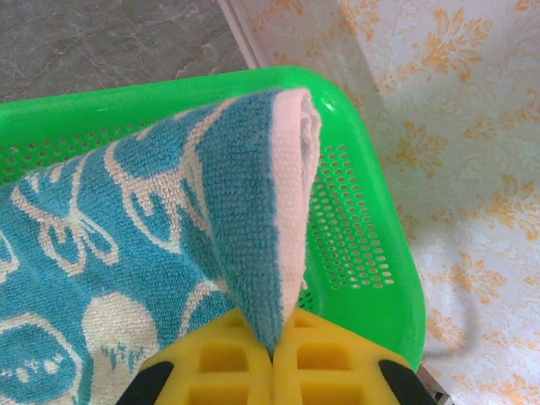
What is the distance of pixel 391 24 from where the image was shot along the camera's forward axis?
0.282m

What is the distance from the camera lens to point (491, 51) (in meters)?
0.236

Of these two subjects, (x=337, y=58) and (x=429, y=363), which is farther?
(x=429, y=363)

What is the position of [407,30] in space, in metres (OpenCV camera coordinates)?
(0.112, -0.142, 0.274)

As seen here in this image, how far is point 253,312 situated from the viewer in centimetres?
7.5

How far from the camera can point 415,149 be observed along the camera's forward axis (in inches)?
12.36

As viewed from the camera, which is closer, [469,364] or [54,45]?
[54,45]

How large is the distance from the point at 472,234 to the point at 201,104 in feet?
0.875

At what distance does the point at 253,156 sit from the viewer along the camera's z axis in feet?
0.252

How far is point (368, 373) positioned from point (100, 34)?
1.046ft

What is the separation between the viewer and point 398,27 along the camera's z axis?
278 millimetres

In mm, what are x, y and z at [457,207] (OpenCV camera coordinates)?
(171, 7, 304)

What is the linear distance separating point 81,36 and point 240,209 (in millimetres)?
276

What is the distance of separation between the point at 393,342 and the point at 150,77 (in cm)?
30.9

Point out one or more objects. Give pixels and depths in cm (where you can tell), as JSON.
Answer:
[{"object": "blue towel", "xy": [127, 229]}, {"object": "green tray", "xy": [371, 245], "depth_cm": 28.7}]

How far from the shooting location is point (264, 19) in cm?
39.3

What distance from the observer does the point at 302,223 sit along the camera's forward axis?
0.252 ft

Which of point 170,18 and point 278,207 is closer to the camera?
point 278,207
